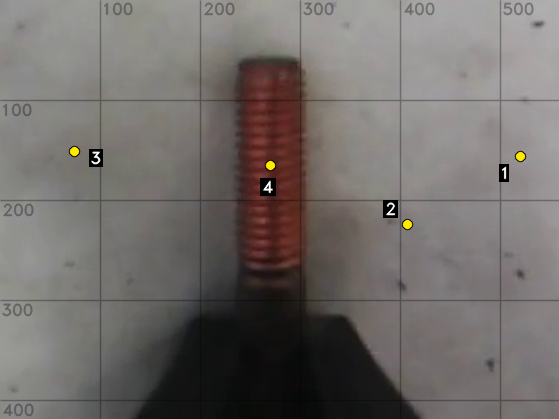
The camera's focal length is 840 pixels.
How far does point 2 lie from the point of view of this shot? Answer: 12.2 centimetres.
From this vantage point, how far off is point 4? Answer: 10.6 centimetres.
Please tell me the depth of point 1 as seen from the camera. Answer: 12.4 centimetres.
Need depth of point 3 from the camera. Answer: 10.6 centimetres.
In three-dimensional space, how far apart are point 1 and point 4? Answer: 4.1 centimetres.
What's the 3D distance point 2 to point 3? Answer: 4.9 centimetres.
